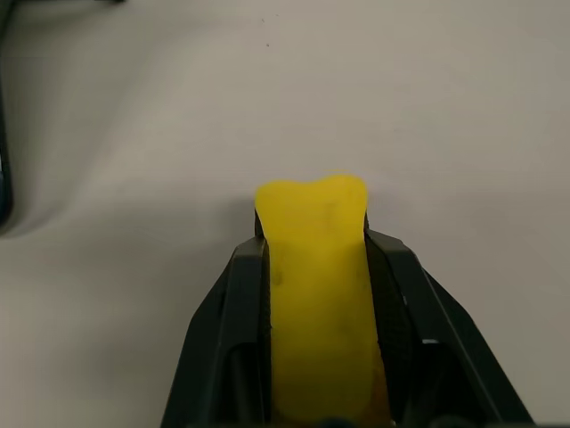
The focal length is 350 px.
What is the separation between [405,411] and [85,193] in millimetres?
110

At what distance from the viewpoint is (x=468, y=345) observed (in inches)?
2.39

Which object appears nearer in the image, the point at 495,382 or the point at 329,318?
the point at 495,382

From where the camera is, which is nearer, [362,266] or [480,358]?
[480,358]

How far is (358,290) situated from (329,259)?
0.01 m

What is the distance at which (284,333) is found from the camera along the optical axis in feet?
0.26

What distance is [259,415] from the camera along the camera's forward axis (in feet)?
0.21

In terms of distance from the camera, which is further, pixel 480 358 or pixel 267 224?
pixel 267 224

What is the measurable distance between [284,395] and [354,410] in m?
0.01

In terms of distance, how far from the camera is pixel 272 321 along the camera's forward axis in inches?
3.17

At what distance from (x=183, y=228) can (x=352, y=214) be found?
54mm

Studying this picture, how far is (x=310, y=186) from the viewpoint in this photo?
3.95 inches

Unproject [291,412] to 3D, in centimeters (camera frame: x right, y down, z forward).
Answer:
(0.2, 4.0, 7.1)

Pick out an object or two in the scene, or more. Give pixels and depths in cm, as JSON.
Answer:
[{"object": "eraser", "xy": [316, 294], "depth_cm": 8.4}]

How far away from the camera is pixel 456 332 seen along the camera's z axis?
62mm

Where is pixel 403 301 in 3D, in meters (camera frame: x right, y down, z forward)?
(0.023, 0.017, 0.066)

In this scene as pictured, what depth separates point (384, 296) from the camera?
76mm

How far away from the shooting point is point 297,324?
0.08 metres
